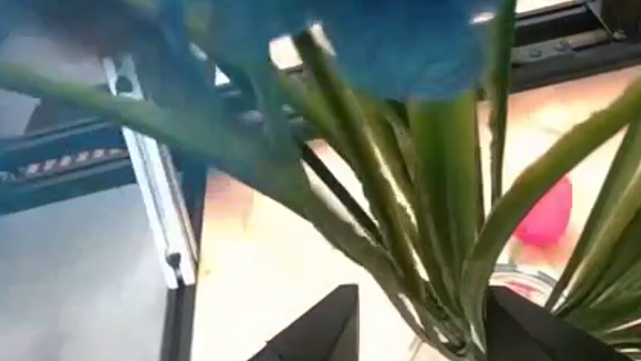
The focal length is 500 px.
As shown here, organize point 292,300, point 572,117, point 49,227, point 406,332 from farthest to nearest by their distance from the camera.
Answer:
point 49,227
point 572,117
point 292,300
point 406,332

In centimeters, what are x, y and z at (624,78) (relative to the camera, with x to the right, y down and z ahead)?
(23.2, -7.8, 35.6)

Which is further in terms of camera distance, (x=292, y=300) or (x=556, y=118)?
(x=556, y=118)

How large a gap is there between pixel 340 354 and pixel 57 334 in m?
0.325

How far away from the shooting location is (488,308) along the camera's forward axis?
3.79 inches

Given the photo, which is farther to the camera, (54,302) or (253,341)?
(54,302)

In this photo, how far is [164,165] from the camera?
334 mm

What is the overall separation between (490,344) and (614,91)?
0.333 m

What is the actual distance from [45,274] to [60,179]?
0.080 m

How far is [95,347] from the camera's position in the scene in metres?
0.321

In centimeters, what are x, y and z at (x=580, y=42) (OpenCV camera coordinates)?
(20.1, -10.7, 36.8)

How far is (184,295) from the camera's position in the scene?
327 millimetres

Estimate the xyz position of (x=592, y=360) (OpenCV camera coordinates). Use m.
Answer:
(0.039, 0.026, 0.065)

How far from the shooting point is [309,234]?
33.6 cm

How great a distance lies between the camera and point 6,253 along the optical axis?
1.312 ft

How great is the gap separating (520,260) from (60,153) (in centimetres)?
37.0

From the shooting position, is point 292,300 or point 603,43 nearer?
point 292,300

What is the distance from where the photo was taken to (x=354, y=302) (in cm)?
9.2

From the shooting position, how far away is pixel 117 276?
354 millimetres

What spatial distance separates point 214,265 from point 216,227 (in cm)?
3.3

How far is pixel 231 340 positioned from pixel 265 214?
3.71 inches

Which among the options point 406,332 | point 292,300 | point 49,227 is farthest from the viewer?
point 49,227

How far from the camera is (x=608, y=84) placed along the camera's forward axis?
1.167 ft
